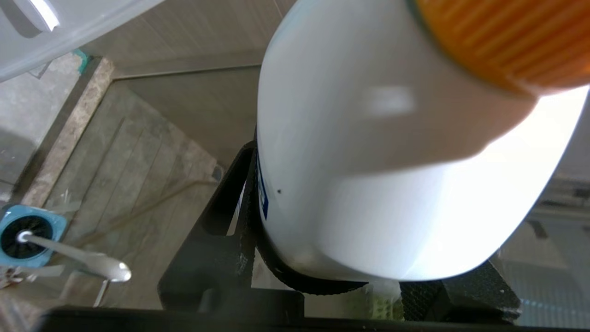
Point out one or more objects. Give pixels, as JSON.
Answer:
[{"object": "cleaner", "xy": [368, 175]}]

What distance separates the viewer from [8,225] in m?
0.467

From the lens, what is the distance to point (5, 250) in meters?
0.464
